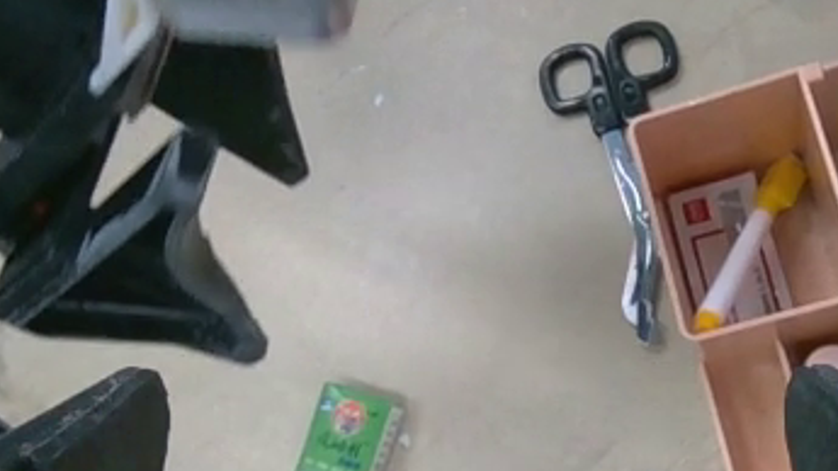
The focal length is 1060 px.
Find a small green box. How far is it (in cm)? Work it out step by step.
Position in the image: (355, 423)
Endpoints: (308, 439), (382, 469)
Apparent size = sqrt((382 - 308)**2 + (469 - 439)**2) = 80 px
Physical size ~ 3.6 cm
Depth = focal length * physical size / apparent size = 1060 * 3.6 / 80 = 47.7 cm
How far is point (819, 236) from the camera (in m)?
0.430
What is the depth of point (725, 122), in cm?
39.5
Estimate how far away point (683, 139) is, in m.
0.401
